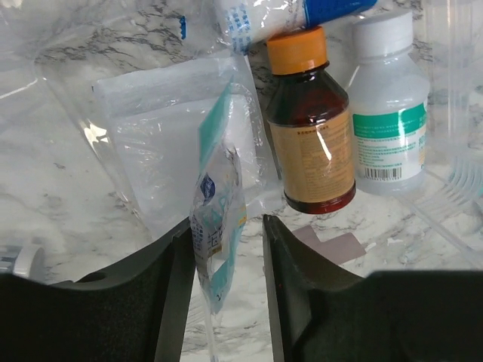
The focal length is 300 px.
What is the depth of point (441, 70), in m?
0.199
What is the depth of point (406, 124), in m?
0.159
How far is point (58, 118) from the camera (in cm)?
16.2
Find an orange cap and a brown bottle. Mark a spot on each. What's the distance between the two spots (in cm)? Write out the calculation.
Orange cap: pixel (297, 52), depth ≈ 14.1 cm
Brown bottle: pixel (309, 117), depth ≈ 15.0 cm
Difference across the image ≈ 3.0 cm
Depth difference = 15.0 - 14.1 = 0.9 cm
Total distance = √(difference across the image² + depth difference²) = √(3.0² + 0.9²) = 3.1 cm
